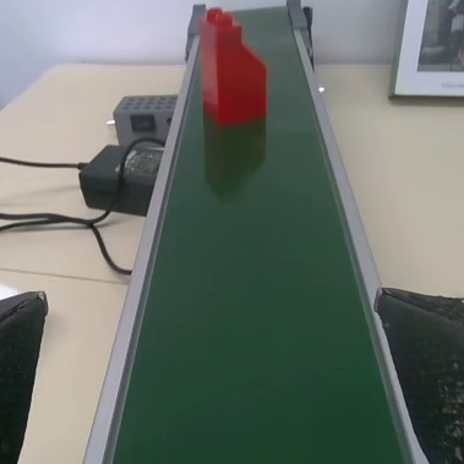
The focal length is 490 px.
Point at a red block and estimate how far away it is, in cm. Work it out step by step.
Pixel: (232, 70)
Edge pixels: (230, 15), (237, 122)
Size in pixels = sqrt((237 - 230)^2 + (122 - 15)^2) = 107 px
Physical size ≈ 6.4 cm
Distance from the camera = focal length * physical size / size in pixels = 490 * 6.4 / 107 = 29.3 cm
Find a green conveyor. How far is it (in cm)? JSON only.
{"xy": [254, 441], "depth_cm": 14.4}
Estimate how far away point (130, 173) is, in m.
0.368
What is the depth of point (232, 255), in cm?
21.2
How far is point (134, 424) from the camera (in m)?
0.154
